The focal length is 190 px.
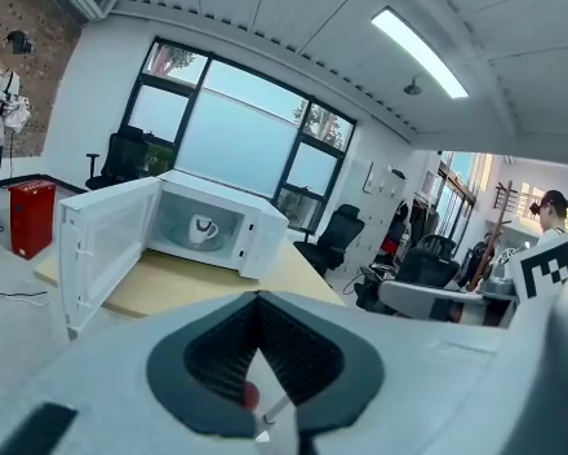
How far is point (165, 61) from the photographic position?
1858 millimetres

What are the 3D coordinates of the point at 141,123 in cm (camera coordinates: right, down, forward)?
(-201.4, -147.2, 206.6)

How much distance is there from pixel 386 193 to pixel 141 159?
3.506 m

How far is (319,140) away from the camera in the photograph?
299.5cm

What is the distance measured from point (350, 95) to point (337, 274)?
2737 millimetres

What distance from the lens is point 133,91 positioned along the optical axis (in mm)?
1769

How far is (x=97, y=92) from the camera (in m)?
1.529

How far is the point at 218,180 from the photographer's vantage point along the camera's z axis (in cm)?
269.7

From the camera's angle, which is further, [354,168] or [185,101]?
[354,168]

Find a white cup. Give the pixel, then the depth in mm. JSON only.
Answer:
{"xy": [204, 229], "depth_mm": 640}

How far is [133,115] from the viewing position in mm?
1984

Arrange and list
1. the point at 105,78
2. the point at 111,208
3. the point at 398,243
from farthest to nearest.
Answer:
the point at 398,243
the point at 105,78
the point at 111,208

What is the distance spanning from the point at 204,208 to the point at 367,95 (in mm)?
3232

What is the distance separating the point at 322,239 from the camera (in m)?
2.595

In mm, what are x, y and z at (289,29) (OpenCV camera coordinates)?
(182, -2321, 1642)

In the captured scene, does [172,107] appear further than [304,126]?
No

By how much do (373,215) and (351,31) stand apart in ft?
7.955

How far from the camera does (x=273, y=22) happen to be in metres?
1.568
